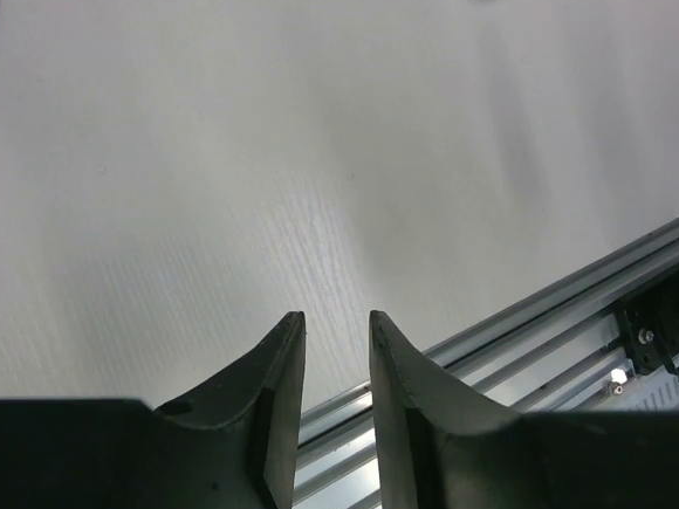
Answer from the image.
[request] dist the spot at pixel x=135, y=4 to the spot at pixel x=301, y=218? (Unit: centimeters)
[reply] 14.6cm
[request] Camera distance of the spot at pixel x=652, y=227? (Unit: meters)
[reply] 0.417m
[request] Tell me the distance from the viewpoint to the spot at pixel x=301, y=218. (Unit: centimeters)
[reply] 27.7cm
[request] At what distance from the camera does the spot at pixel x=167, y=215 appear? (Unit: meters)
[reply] 0.246m
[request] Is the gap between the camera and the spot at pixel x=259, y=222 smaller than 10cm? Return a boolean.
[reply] false
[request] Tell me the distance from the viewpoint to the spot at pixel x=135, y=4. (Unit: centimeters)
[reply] 24.4cm
